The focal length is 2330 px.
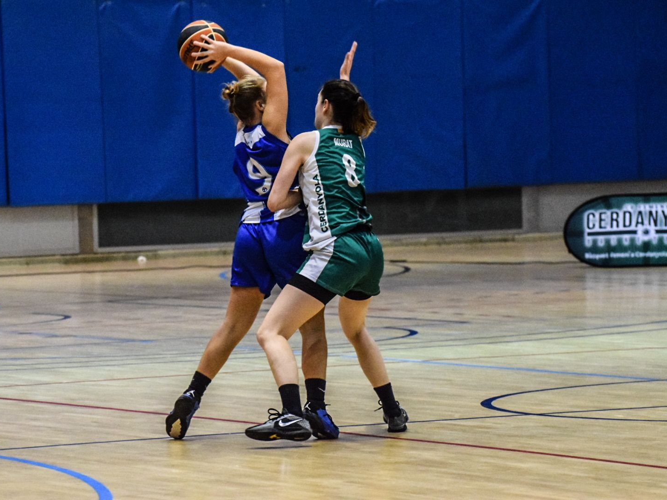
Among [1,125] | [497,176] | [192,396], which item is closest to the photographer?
[192,396]

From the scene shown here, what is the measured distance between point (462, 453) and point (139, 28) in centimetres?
2826

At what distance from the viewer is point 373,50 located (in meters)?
41.0

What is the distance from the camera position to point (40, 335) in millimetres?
20251

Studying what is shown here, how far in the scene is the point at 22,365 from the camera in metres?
16.6

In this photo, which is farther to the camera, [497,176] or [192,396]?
[497,176]

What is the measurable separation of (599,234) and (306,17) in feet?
36.8

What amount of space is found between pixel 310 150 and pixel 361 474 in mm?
1953

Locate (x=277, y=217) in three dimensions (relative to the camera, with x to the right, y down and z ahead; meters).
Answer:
(-0.27, -0.16, 11.21)

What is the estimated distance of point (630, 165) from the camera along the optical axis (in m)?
44.3

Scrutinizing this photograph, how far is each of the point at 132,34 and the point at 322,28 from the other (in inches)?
156

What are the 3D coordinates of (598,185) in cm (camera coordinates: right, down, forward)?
(508, -124, 4475)

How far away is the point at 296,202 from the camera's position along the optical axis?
1097cm

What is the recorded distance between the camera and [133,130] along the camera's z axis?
37890 mm

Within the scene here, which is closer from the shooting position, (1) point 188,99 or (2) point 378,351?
(2) point 378,351

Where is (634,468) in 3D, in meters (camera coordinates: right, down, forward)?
(1.22, 0.88, 9.44)

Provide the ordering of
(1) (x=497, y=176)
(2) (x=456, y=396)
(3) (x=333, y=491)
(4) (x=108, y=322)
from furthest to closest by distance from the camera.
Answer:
(1) (x=497, y=176) > (4) (x=108, y=322) > (2) (x=456, y=396) > (3) (x=333, y=491)

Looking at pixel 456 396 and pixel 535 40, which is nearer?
pixel 456 396

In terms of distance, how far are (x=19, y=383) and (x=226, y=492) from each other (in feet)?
20.6

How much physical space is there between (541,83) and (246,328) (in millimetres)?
32109

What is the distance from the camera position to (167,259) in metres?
38.1

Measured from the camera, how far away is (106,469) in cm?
976

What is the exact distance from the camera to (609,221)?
98.4ft
